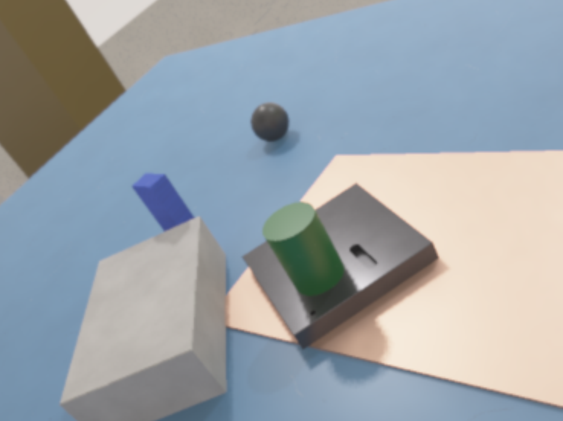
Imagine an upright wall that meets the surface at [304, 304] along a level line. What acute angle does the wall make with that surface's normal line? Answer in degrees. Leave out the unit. 1
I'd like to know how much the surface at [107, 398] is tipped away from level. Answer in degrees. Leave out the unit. 90
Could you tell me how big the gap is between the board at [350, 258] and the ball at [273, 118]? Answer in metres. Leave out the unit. 0.175
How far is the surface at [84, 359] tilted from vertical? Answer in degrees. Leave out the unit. 90
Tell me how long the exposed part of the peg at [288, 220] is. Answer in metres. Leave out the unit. 0.054
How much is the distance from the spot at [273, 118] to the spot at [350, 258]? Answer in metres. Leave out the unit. 0.264
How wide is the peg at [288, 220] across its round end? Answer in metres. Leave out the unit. 0.039
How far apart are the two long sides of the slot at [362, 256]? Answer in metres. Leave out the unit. 0.009
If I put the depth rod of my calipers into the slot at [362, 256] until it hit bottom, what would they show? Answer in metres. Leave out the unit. 0.007
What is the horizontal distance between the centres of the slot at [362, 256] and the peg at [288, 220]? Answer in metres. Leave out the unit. 0.034
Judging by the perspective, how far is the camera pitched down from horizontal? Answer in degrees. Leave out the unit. 30
